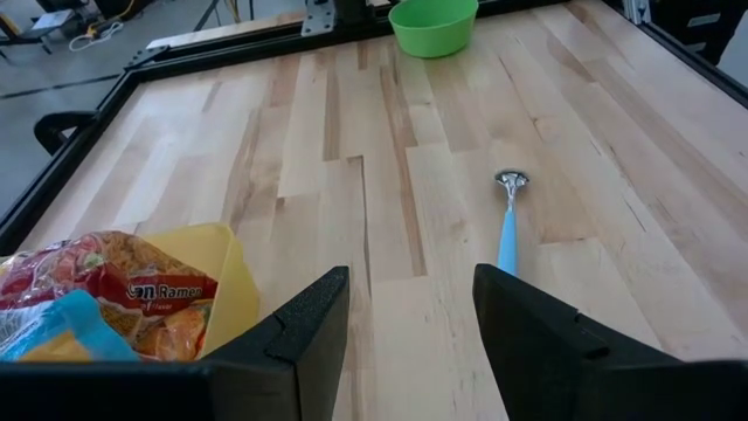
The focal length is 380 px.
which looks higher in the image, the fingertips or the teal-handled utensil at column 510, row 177 the teal-handled utensil at column 510, row 177
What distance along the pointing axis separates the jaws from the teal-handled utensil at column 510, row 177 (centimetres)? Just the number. 23.3
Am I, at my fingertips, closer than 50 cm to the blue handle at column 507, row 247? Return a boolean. true
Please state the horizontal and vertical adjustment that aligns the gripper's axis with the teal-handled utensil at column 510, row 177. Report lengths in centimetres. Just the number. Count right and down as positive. 10.8, 2.9
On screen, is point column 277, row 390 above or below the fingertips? below
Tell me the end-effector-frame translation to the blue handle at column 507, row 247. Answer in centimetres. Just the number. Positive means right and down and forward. 8.9, 6.7, 16.6
